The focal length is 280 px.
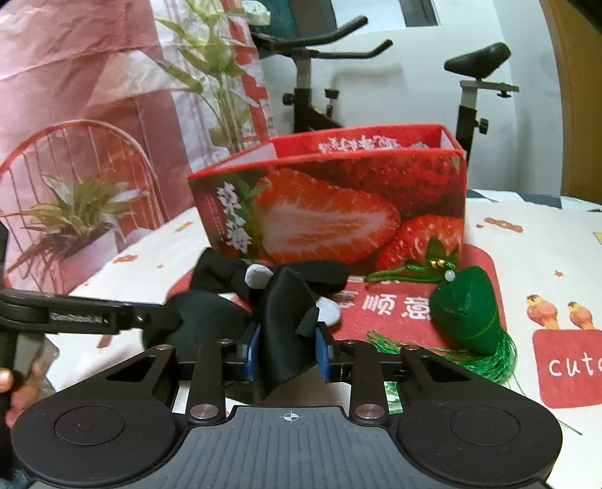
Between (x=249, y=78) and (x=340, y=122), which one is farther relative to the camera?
(x=340, y=122)

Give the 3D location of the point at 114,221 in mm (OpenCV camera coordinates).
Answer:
(-362, -88, 503)

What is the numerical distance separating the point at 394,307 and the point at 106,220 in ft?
1.787

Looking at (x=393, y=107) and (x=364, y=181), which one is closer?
(x=364, y=181)

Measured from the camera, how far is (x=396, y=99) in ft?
3.192

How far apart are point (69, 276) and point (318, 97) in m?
1.194

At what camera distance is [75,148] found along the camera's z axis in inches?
15.45

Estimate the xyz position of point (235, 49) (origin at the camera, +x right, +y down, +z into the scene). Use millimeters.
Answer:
(-164, -673, 684)

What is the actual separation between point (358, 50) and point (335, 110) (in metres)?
0.314

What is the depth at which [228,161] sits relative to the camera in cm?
38.9

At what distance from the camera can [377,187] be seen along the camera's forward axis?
0.229 m

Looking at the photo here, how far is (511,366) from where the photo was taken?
14.4 centimetres

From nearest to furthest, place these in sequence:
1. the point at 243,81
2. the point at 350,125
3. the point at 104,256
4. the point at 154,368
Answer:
1. the point at 154,368
2. the point at 104,256
3. the point at 243,81
4. the point at 350,125

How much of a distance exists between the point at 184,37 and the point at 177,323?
0.761 meters

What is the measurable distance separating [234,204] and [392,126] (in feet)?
0.905

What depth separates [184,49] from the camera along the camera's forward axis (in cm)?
54.8

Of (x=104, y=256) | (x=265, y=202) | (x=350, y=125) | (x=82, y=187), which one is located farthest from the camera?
(x=350, y=125)

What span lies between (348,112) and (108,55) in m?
1.008

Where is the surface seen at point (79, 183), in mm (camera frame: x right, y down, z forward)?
(-403, -155, 417)

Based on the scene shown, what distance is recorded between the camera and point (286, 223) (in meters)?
0.295

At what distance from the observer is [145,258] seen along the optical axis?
470 mm

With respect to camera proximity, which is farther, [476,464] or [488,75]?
[488,75]

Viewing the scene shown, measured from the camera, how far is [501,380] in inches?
5.48
